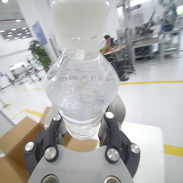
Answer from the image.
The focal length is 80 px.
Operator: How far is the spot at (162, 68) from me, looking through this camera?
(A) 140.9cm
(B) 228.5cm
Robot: B
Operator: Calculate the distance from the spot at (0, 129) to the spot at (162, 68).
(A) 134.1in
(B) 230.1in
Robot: A
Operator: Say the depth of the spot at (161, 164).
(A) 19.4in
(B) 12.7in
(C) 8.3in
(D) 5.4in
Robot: B
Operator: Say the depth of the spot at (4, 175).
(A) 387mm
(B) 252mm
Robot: B
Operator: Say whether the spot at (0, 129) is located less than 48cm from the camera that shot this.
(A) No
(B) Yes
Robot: A
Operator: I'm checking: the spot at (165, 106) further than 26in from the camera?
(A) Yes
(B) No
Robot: A
